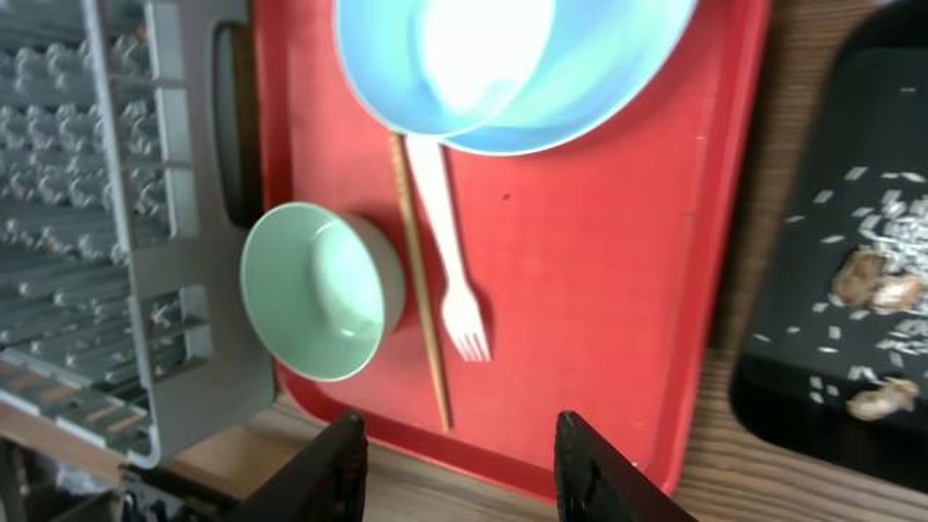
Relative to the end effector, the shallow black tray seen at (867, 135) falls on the right.
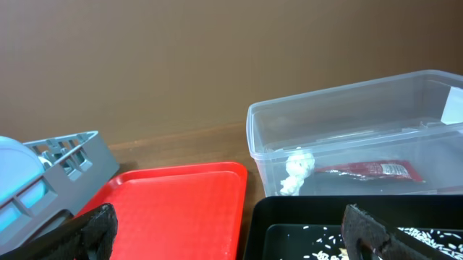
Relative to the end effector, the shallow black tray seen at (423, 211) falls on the right.
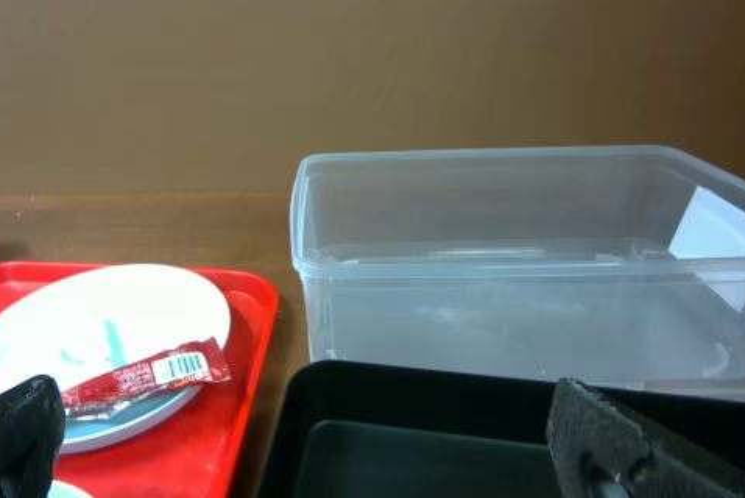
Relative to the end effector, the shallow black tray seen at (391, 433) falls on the right.
